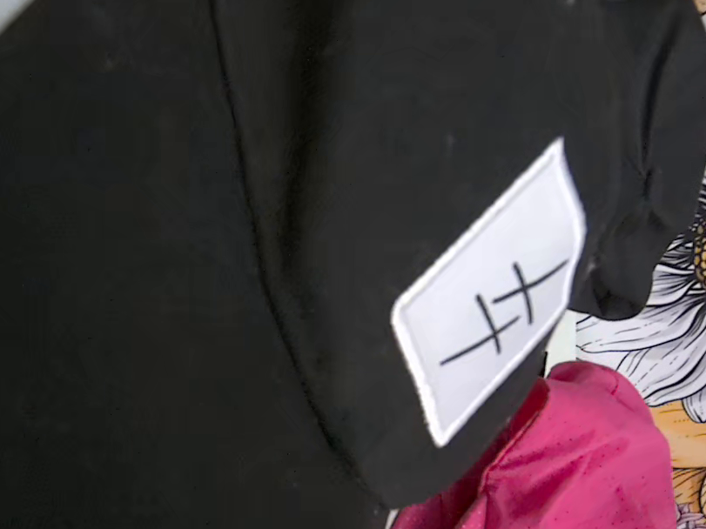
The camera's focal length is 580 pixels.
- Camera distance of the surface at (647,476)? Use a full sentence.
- Seen from the camera, the surface at (647,476) lies at a depth of 29.1 centimetres.
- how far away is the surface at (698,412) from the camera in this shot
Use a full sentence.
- The surface at (698,412) has a depth from the camera of 60.7 centimetres.
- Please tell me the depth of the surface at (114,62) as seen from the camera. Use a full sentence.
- The surface at (114,62) lies at roughly 8.7 centimetres from the camera.
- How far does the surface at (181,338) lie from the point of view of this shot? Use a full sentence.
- In this image, the depth of the surface at (181,338) is roughly 8.7 centimetres.
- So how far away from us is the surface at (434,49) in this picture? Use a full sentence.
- Relative to the camera, the surface at (434,49) sits at a depth of 11.7 centimetres.
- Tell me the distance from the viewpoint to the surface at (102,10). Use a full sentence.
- Measured from the camera, the surface at (102,10) is 8.8 centimetres away.
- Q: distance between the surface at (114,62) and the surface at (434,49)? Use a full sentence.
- The actual distance between the surface at (114,62) and the surface at (434,49) is close to 5.9 centimetres.
